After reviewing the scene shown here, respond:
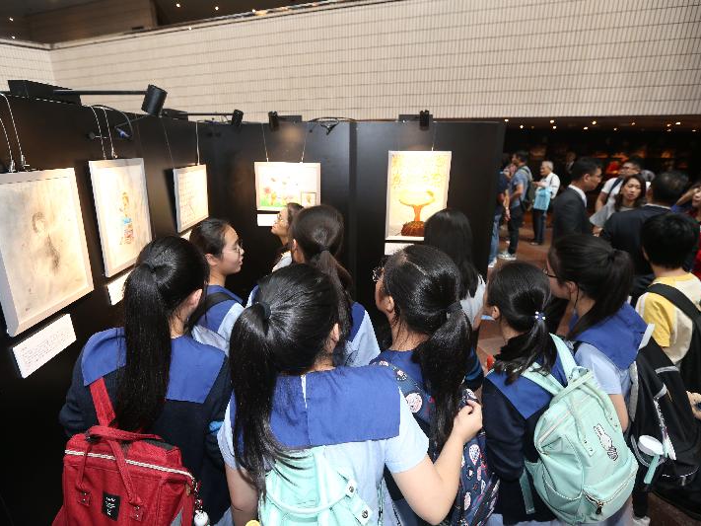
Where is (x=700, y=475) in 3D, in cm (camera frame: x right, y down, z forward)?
(207, 125, 220)

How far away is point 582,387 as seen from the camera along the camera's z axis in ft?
4.27

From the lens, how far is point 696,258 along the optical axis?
12.3 feet

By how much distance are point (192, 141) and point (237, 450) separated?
11.7ft

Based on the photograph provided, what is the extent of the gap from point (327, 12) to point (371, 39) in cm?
91

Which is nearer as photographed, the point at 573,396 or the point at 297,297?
the point at 297,297

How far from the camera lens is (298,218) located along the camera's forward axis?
95.5 inches

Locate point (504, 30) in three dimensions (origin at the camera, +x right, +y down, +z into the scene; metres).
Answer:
(2.42, -3.66, 5.79)

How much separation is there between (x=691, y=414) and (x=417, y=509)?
5.51ft

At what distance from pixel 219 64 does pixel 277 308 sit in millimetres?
7831

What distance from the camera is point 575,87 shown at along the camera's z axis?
5.82m

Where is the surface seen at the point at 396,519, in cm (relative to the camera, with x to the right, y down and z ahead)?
(16, 91, 130)

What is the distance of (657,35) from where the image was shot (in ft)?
17.6

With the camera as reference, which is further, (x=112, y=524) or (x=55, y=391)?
(x=55, y=391)

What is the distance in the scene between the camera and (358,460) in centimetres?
93

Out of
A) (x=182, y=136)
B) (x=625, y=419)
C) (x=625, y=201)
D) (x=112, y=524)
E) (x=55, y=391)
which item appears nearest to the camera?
(x=112, y=524)

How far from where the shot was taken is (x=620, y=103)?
5.74 meters

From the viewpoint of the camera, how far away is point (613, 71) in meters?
5.65

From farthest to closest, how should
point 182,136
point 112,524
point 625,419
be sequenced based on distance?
point 182,136
point 625,419
point 112,524

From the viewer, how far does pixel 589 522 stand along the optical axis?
1.34 metres

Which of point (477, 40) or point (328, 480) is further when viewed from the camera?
point (477, 40)

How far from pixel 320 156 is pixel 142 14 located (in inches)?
336

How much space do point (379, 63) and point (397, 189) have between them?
3633mm
